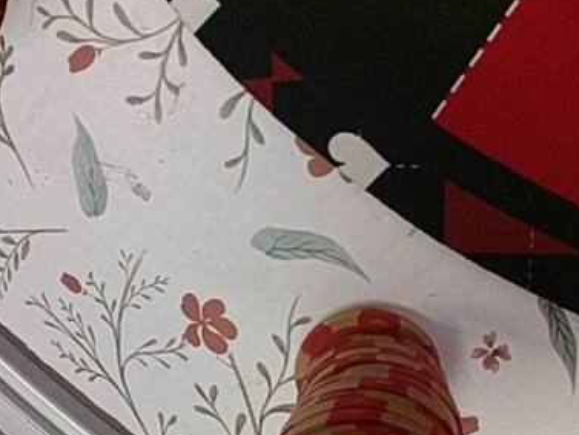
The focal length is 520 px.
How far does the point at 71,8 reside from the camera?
139mm

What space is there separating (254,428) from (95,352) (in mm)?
58

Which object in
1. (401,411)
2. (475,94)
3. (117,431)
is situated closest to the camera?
(401,411)

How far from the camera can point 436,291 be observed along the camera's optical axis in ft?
0.42

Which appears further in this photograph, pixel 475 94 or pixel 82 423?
pixel 82 423

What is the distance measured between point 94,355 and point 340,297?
0.287ft

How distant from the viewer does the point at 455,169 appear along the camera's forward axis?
0.393ft

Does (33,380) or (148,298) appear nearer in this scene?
(148,298)

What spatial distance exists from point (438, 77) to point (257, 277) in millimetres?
70

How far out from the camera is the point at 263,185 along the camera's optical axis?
5.33 inches

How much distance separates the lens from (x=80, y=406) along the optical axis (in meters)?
0.17

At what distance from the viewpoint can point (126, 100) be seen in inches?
5.53

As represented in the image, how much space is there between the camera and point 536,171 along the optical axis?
114 mm

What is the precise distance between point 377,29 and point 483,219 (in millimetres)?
52

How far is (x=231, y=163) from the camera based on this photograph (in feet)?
0.45

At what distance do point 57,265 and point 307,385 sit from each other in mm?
93

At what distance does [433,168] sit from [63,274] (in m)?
0.12

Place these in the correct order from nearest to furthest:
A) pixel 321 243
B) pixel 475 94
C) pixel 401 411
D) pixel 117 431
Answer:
pixel 401 411
pixel 475 94
pixel 321 243
pixel 117 431

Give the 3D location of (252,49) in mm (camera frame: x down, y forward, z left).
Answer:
(-42, 126, 10)

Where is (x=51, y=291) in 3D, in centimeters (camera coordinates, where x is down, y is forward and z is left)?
(2.3, 16.3, 8.0)

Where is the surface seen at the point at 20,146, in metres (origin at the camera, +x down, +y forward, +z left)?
(-0.024, 0.154, 0.087)

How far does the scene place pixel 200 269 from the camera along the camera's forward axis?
0.15 meters

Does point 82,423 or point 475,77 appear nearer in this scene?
point 475,77
